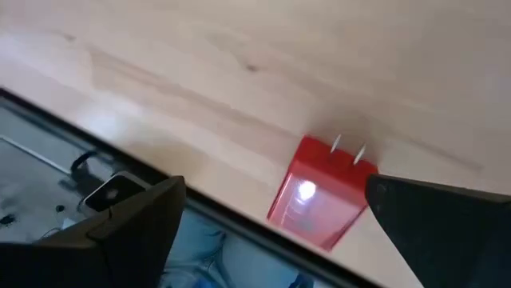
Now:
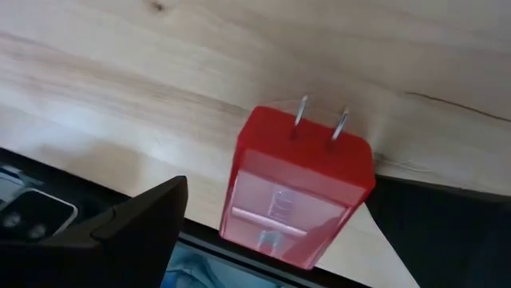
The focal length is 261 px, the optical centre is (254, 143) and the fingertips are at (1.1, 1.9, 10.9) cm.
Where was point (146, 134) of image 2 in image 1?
[219, 143]
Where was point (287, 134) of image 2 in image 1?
[325, 157]
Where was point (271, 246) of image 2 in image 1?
[305, 229]
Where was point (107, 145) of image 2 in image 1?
[185, 146]
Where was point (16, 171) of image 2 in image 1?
[110, 159]
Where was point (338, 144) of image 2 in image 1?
[357, 167]
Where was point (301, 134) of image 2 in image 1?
[334, 157]
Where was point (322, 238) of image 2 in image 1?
[342, 228]
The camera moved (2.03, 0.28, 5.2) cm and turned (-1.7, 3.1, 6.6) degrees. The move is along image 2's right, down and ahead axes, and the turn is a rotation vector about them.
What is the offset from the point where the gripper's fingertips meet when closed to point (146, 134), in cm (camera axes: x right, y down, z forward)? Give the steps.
Same point in image 1: (219, 143)
Lens distortion: small
With the camera's turn undone = (219, 143) rotated by (1.7, -3.1, -6.6) degrees = (204, 140)
Parallax in x = 204 − 146 = 58 px
Pixels from centre = 204 − 254 = -50 px
Depth = (focal length × move right − pixels from centre × move ahead) ÷ parallax = (261 × 2.03 − (-50) × 5.2) ÷ 58 = (529.83 − (-260)) ÷ 58 = 789.83 ÷ 58 = 13.6 cm
Right of the camera = (x − centre x) × depth ÷ focal length = (146 − 254) × 13.6 ÷ 261 = -5.6 cm
Down from the camera = (y − centre y) × depth ÷ focal length = (134 − 143) × 13.6 ÷ 261 = -0.5 cm
Offset = (right, down, depth) − fingertips = (-5.6, -0.5, 13.6) − (1.1, 1.9, 10.9) = (-6.7, -2.4, 2.7) cm
Between the fingers? no
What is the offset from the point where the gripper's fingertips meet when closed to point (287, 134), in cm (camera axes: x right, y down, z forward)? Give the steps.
Same point in image 1: (325, 157)
Lens distortion: small
With the camera's turn undone = (325, 157) rotated by (1.7, -3.1, -6.6) degrees = (311, 142)
Parallax in x = 311 − 287 = 24 px
Pixels from centre = 311 − 254 = 57 px
Depth = (focal length × move right − pixels from centre × move ahead) ÷ parallax = (261 × 2.03 − 57 × 5.2) ÷ 24 = (529.83 − 296.4) ÷ 24 = 233.43 ÷ 24 = 9.7 cm
Right of the camera = (x − centre x) × depth ÷ focal length = (287 − 254) × 9.7 ÷ 261 = 1.2 cm
Down from the camera = (y − centre y) × depth ÷ focal length = (134 − 143) × 9.7 ÷ 261 = -0.3 cm
Offset = (right, down, depth) − fingertips = (1.2, -0.3, 9.7) − (1.1, 1.9, 10.9) = (0.1, -2.2, -1.2) cm
Between the fingers? no
